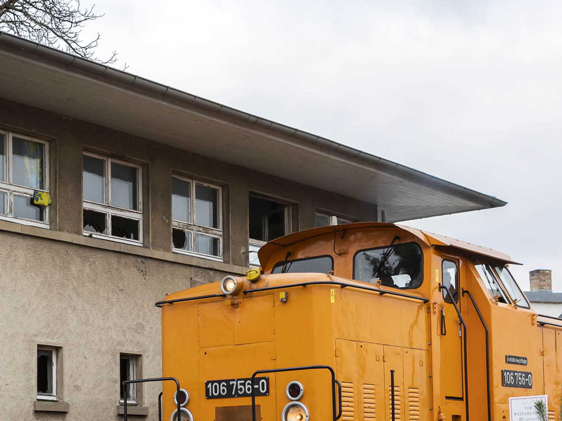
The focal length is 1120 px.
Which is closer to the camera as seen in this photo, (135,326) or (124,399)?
(124,399)

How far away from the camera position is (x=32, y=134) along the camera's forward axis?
13.5 meters

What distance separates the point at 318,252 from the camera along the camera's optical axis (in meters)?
12.1

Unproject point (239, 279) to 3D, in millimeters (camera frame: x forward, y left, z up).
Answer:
(11165, 418, -691)

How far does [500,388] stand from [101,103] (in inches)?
221

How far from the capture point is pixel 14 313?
12.7 meters

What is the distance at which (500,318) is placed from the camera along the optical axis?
12.1 metres

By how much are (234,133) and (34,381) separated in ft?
13.6

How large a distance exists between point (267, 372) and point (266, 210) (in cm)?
662

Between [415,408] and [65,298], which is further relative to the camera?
[65,298]

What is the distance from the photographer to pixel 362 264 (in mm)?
11832

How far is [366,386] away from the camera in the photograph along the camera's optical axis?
10.6 m

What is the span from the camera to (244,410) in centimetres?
1073

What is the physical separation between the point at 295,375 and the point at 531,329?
11.4ft

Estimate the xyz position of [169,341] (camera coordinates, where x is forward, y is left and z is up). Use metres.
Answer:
(11.55, 1.16, -1.36)

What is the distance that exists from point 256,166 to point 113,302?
349 centimetres

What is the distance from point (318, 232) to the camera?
477 inches

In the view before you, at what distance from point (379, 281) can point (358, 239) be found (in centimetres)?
51

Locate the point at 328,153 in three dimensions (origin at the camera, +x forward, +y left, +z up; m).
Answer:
(15.54, -0.63, 0.77)

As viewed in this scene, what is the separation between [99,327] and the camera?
13721 mm

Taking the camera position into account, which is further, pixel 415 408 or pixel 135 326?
pixel 135 326
